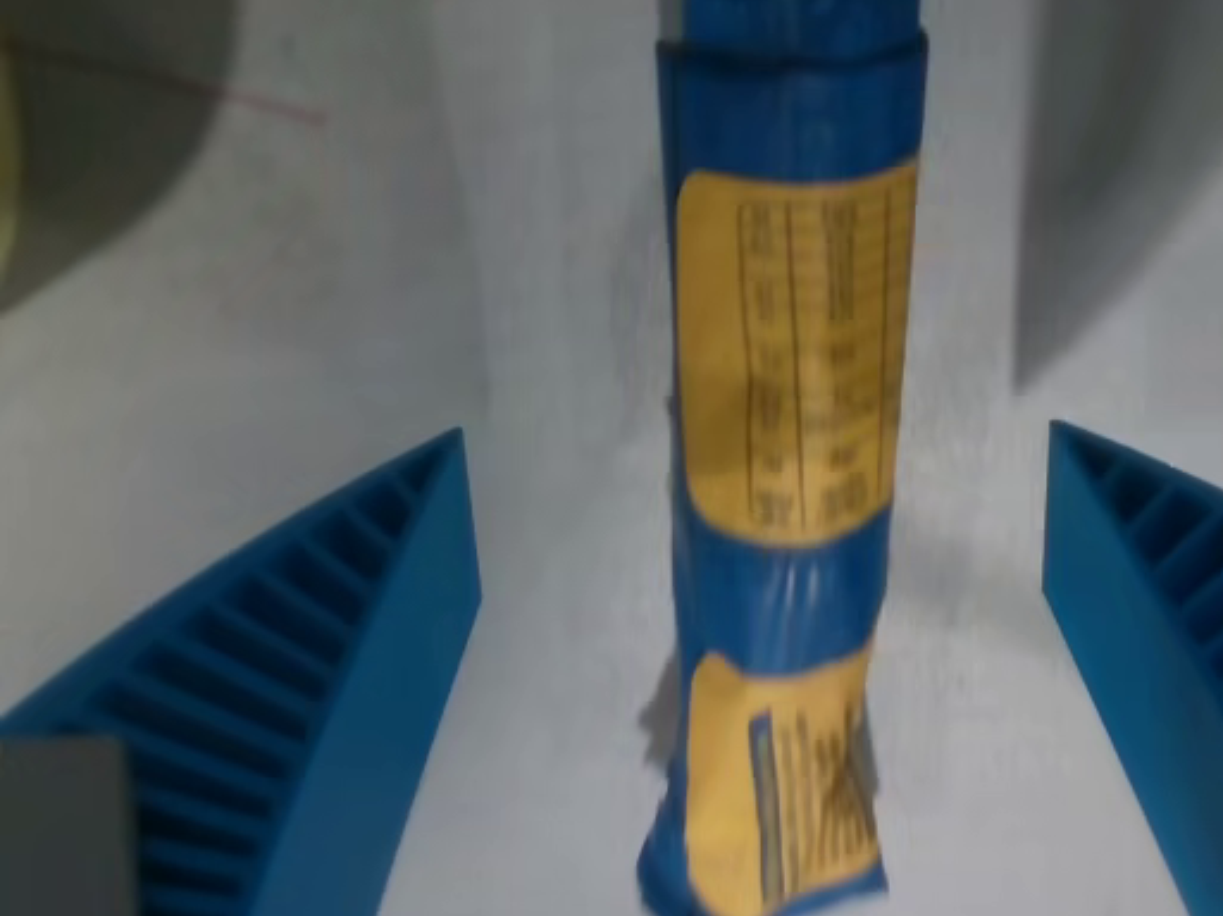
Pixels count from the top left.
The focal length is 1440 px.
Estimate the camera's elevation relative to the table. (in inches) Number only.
8.2
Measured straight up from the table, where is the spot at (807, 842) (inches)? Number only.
1.2
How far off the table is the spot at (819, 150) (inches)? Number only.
1.4
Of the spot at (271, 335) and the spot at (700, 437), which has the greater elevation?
spot at (700, 437)
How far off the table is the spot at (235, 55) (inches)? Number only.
0.0
